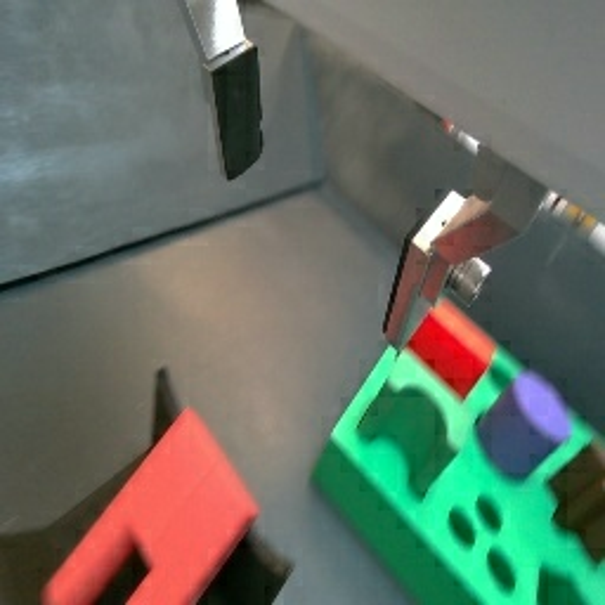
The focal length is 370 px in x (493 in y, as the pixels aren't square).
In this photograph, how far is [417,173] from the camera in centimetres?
54.3

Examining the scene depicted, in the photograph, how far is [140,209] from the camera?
39.6 centimetres

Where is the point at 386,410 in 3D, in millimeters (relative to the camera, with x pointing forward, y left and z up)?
(267, -66, -58)

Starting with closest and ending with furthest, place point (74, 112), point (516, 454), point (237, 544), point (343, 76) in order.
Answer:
point (237, 544), point (516, 454), point (74, 112), point (343, 76)

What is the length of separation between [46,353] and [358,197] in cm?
45.6

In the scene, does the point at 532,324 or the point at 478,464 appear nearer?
the point at 478,464

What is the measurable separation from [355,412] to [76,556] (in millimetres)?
198

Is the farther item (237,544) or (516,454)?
(516,454)

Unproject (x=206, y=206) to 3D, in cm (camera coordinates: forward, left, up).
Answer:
(45.5, 10.9, 8.9)

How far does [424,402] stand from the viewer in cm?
26.6

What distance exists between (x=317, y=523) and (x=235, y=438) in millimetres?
84

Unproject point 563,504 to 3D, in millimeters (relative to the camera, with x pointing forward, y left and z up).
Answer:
(302, -222, -126)

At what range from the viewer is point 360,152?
0.58 meters

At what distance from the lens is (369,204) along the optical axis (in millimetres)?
589

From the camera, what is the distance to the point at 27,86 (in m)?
0.33

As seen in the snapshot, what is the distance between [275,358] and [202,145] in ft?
0.74

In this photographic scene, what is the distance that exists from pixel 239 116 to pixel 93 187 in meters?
0.28

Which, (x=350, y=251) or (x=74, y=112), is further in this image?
(x=350, y=251)

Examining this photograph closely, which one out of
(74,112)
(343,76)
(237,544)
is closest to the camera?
(237,544)

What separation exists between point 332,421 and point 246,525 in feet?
0.55

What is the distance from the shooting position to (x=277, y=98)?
0.55 metres

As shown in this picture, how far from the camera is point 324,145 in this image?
61.4cm

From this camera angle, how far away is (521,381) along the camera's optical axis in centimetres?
30.6
